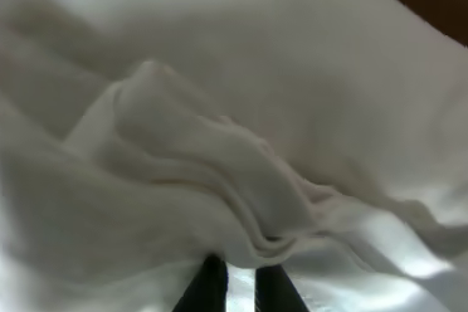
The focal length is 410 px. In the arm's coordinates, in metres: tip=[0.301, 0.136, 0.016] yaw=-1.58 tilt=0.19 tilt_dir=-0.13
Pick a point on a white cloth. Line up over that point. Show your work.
White cloth: at (66, 167)
Spot straight below the gripper: (238, 265)
Error right in the image: about -0.044 m
Error up in the image: about 0.024 m
Image right, in the arm's axes = (cos(yaw), sin(yaw)) = (cos(-1.58), sin(-1.58)) = (-0.009, -1.000)
Image up, in the arm's axes = (-sin(yaw), cos(yaw)) = (1.000, -0.009)
Move = error right * image right + error up * image up = -0.044 * (-0.009, -1.000) + 0.024 * (1.000, -0.009) = (0.024, 0.044) m
New position = tip + move = (0.301, 0.136) + (0.024, 0.044) = (0.325, 0.180) m
Distance to move = sqrt(0.024^2 + 0.044^2) = 0.050 m
Lined up before moving (within 0.02 m)? 0.050 >= 0.02, so no
